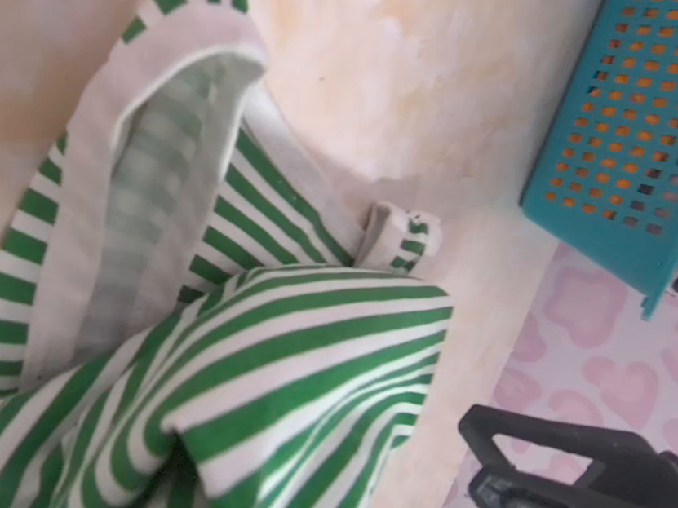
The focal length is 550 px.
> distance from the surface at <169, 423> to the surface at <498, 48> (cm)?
25.8 cm
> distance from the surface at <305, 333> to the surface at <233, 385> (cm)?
2.6 cm
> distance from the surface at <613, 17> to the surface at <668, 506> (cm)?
29.8 cm
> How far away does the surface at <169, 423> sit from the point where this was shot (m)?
0.089 m
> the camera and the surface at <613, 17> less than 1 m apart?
Yes
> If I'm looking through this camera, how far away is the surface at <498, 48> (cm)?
29.1 cm
